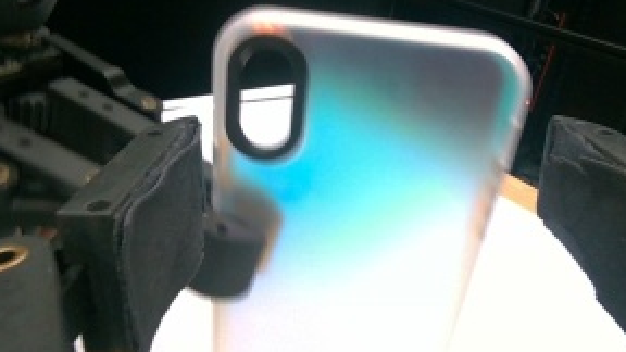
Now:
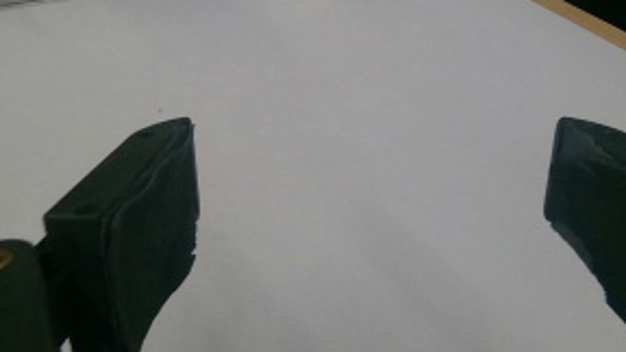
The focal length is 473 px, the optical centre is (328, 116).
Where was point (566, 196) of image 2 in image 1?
on the gripper
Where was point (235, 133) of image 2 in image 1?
out of view
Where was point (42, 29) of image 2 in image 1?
hidden
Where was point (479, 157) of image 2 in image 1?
out of view
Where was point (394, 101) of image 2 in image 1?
out of view
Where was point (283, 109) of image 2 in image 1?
out of view
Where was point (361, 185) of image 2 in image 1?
out of view
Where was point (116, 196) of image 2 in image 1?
on the gripper
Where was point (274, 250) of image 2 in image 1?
out of view
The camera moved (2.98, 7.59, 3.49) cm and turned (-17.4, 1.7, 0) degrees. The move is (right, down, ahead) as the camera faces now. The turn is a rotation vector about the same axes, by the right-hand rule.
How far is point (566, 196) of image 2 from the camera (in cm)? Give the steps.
Same point in image 1: it moves with the camera, so can't triangulate
Depth ~ 9.0 cm
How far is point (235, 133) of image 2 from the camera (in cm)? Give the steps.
Same point in image 1: out of view, so can't triangulate
Depth ~ 22.2 cm
